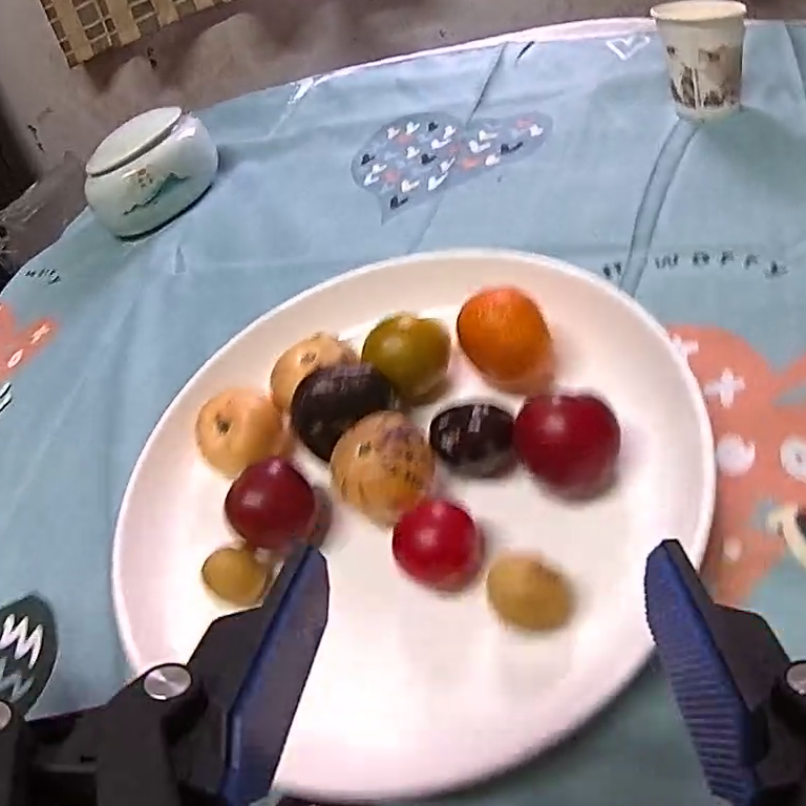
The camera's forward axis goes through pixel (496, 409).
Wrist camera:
1. camera frame is x forward, y left, z up. where is the paper cup, in mm?
[398, -151, 237]
2. Could you estimate the x, y, z coordinates of the lidded ceramic jar relative to the camera? I'd like them in mm, and the axes are x forward, y left, z up.
[491, 298, 192]
